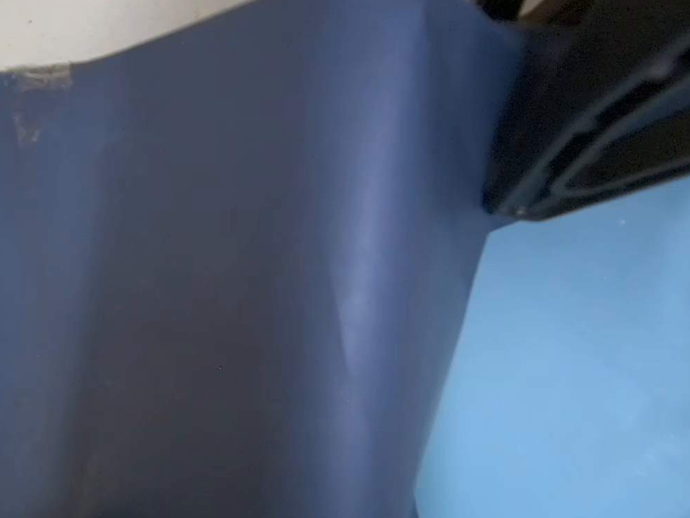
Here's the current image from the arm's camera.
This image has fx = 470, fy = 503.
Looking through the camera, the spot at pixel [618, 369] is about 5.7 in away.
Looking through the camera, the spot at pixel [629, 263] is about 5.9 in away.
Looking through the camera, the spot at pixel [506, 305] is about 6.0 in away.
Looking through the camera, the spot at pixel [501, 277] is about 6.1 in away.
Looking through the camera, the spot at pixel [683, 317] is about 5.7 in away.
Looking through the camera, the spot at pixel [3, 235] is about 3.9 in away.
